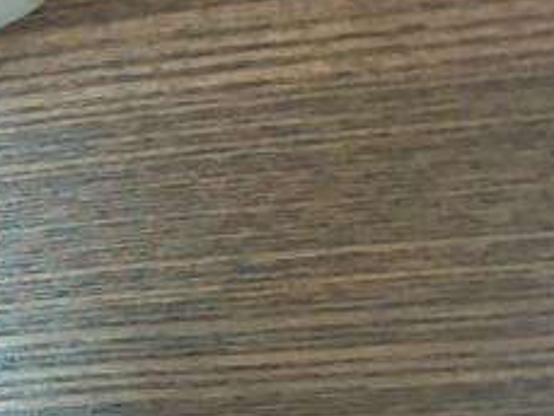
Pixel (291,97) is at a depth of 0.106 metres.
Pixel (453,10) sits 0.106 metres from the camera.
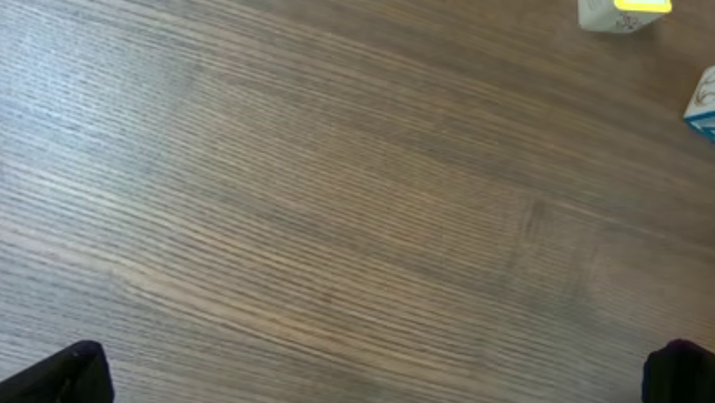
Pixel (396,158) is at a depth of 0.255 metres.
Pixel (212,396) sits 0.241 metres from the camera.
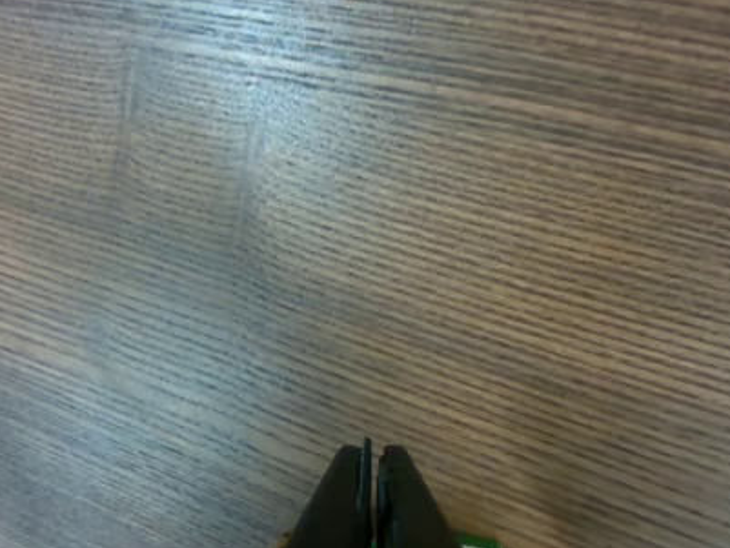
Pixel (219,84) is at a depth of 0.138 metres.
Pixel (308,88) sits 0.131 metres from the camera.
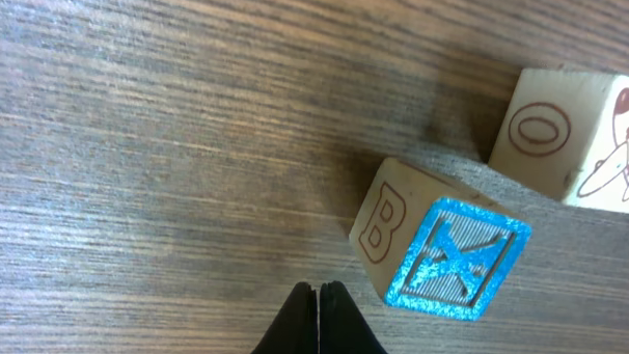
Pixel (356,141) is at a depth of 0.096 metres.
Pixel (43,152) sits 0.084 metres from the camera.
